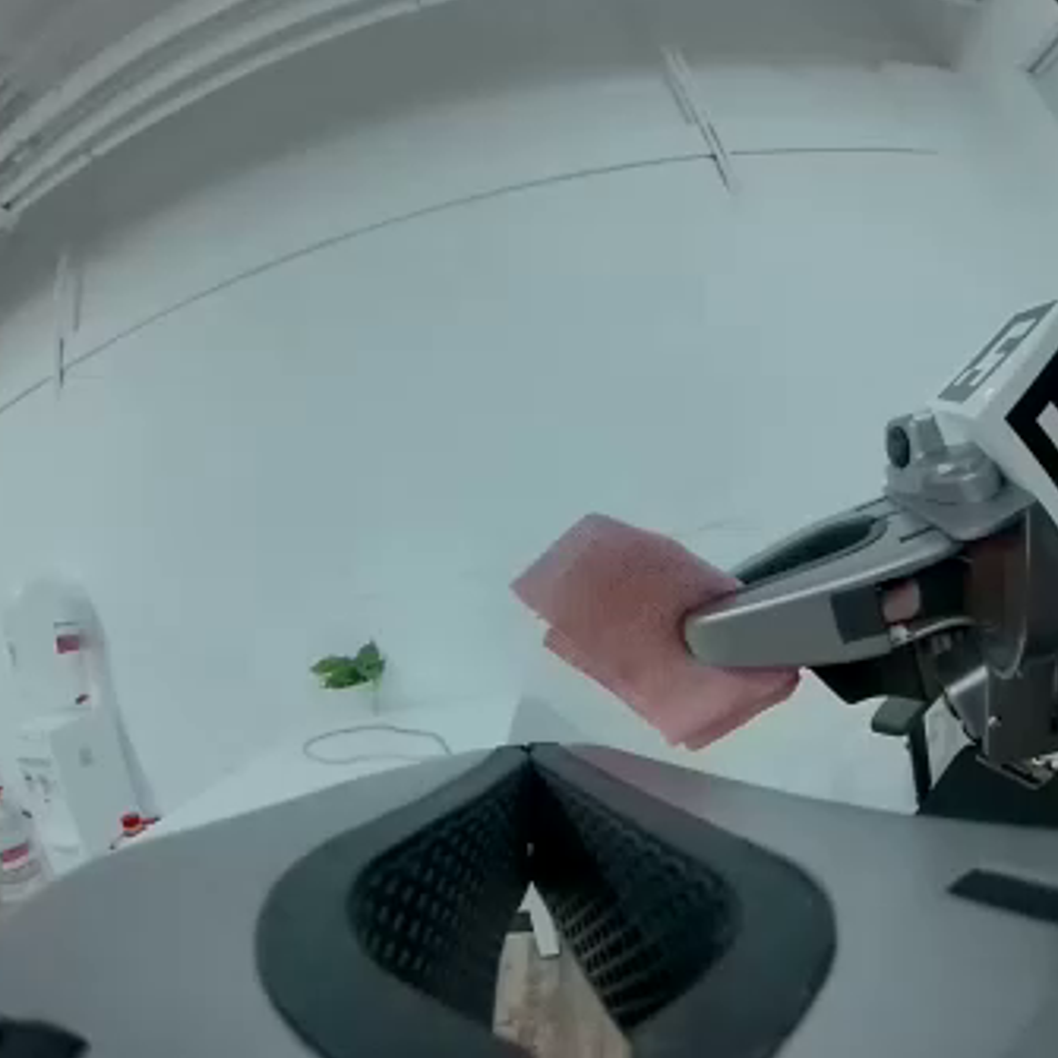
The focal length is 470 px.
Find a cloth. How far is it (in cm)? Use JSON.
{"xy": [617, 592], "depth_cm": 20.1}
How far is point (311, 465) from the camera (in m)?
1.32
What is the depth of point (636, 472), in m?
1.22
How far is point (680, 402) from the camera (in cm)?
121.8
